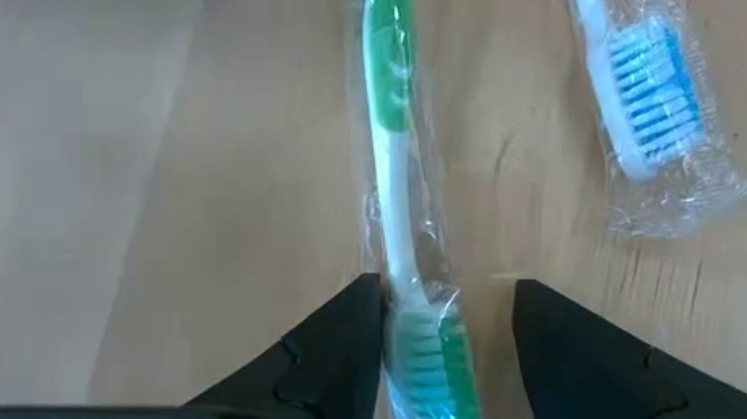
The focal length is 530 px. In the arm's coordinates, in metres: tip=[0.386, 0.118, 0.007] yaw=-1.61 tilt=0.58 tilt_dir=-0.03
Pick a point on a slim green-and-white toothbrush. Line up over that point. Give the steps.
Slim green-and-white toothbrush: at (401, 182)
Going straight down, the gripper lands at: (449, 310)
Gap right in the picture ≈ -0.009 m
Gap up in the picture ≈ 0.022 m
Picture right, in the arm's axes = (cos(yaw), sin(yaw)) = (cos(-1.61), sin(-1.61)) = (-0.039, -0.999)
Picture up, in the arm's axes = (-sin(yaw), cos(yaw)) = (0.999, -0.039)
Move = gap right · picture right + gap up · picture up = -0.009 · (-0.039, -0.999) + 0.022 · (0.999, -0.039) = (0.022, 0.008) m
New position = tip + move = (0.386, 0.118) + (0.022, 0.008) = (0.408, 0.126) m
Distance to move = √(0.022² + 0.008²) = 0.023 m
Lined up before the move (within 0.02 m)? 0.023 ≥ 0.02, so no
